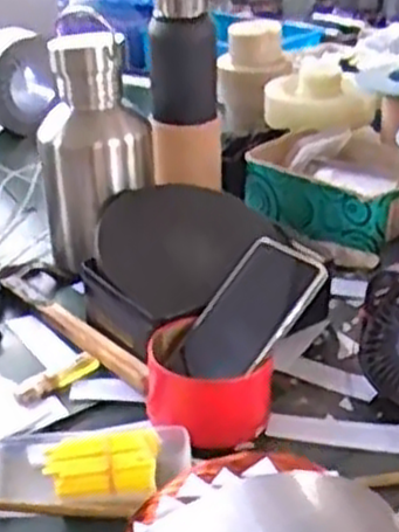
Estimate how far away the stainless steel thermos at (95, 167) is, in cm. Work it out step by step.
Opposite edges: (57, 36), (89, 259)
Real size across the line of sight ≈ 24.5 cm
Apparent size = sqrt((89 - 57)^2 + (259 - 36)^2) = 225 px
Focal length ≈ 860 px
Distance from the camera = focal length * real size / apparent size = 860 * 24.5 / 225 = 93.6 cm
